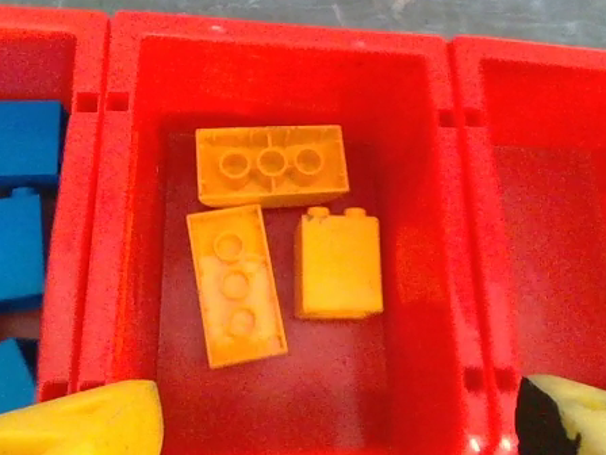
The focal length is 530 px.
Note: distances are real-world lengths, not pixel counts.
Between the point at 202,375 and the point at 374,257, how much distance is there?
3.42 inches

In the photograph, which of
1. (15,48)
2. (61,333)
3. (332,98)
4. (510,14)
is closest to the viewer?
(61,333)

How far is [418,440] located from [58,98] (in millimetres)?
190

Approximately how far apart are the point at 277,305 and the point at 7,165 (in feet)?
0.385

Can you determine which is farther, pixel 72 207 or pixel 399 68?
pixel 399 68

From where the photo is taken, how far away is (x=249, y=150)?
0.754 ft

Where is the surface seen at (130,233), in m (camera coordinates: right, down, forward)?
(-0.054, 0.002, 0.169)

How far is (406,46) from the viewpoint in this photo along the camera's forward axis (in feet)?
0.626

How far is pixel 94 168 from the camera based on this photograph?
0.542ft

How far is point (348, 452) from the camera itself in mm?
223

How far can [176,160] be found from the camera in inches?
9.68

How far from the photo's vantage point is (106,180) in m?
0.164

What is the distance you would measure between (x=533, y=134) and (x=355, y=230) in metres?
0.109

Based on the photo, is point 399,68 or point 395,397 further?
point 395,397

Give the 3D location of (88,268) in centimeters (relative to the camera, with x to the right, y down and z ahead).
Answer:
(-6.2, 1.2, 15.7)

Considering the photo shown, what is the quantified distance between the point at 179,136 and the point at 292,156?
56mm

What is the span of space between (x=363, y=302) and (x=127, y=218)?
0.310ft

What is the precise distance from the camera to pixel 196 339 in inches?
9.01

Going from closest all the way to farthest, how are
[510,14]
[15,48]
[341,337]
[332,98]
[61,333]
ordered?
1. [61,333]
2. [15,48]
3. [332,98]
4. [341,337]
5. [510,14]

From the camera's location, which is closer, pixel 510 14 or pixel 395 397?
pixel 395 397

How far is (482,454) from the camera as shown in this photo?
0.531 feet

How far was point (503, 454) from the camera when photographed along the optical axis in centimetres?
16.2

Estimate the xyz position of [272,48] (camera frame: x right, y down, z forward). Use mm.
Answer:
(-11, -63, 184)
